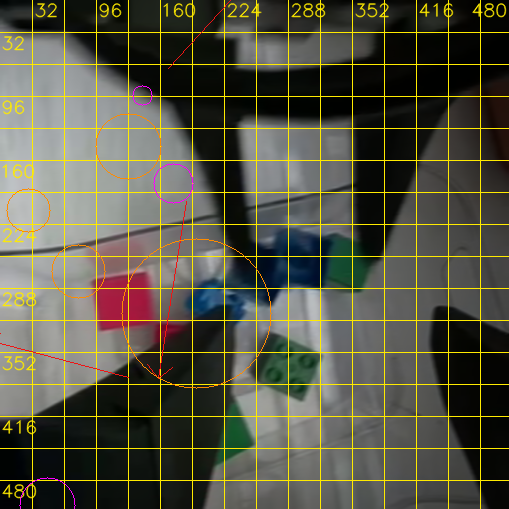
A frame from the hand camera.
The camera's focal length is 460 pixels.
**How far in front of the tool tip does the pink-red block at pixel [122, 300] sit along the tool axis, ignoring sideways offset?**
roughly 5.4 in

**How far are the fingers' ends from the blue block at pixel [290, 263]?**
roughly 7.2 in

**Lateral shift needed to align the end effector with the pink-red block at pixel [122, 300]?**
left 4.1 in

